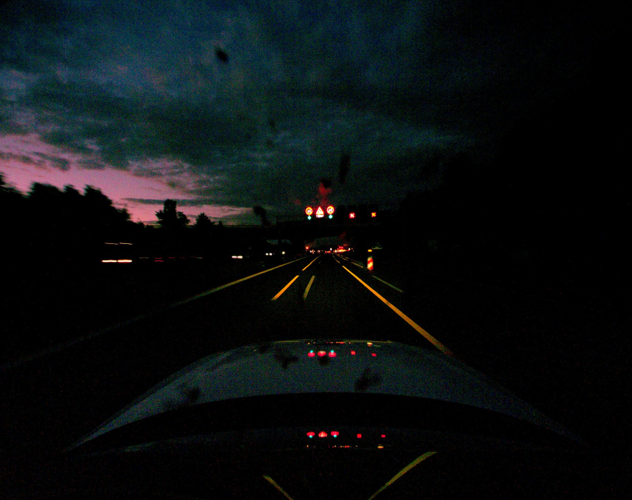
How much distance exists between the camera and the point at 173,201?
2797 inches

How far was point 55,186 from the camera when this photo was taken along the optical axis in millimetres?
35941

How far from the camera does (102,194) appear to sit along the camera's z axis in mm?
43977

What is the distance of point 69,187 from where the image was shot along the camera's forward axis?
40.6 m

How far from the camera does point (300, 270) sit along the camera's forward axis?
720 inches

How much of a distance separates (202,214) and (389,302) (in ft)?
268

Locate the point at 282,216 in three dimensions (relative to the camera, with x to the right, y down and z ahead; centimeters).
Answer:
(-647, -543, 4041)

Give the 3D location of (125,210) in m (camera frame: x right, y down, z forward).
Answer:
(-36.92, -7.08, 44.75)

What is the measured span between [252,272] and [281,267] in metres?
4.35

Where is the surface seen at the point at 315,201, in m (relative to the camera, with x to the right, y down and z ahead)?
(-0.86, -7.84, 39.73)

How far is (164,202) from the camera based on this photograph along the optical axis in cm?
7087

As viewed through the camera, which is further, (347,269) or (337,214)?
(337,214)

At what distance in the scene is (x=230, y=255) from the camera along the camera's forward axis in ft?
230

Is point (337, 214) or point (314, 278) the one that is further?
point (337, 214)

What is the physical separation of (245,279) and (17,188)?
132ft

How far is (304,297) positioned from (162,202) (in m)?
79.3

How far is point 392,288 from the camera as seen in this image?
357 inches

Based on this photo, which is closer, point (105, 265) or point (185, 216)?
point (105, 265)

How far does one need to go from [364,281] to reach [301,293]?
157 inches

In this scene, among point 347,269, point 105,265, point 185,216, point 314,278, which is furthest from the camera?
point 185,216

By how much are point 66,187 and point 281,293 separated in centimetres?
5311

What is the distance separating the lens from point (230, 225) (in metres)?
58.4

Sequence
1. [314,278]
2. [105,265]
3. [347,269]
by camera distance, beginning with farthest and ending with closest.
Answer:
[105,265] > [347,269] > [314,278]
